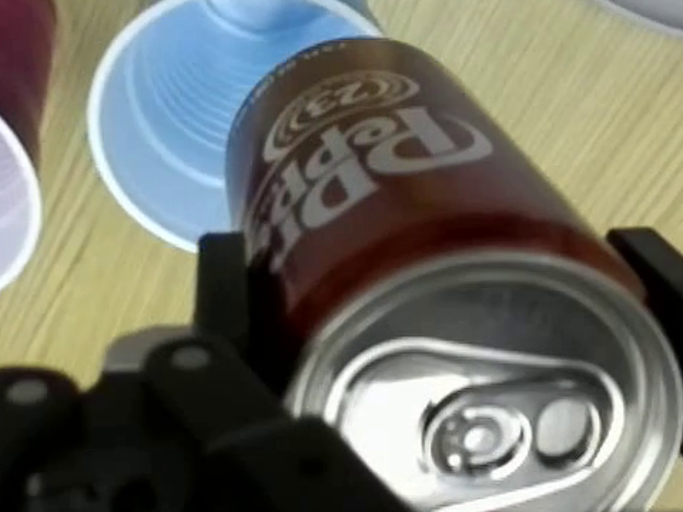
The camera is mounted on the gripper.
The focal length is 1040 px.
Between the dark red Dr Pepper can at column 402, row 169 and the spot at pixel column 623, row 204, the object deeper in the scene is the spot at pixel column 623, row 204.
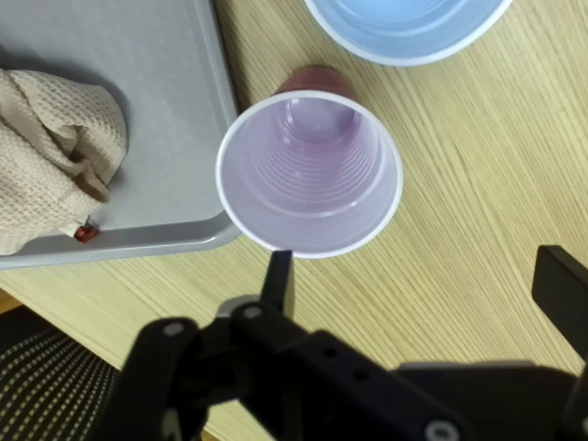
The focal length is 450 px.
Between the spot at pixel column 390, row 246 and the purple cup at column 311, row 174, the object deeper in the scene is the spot at pixel column 390, row 246.
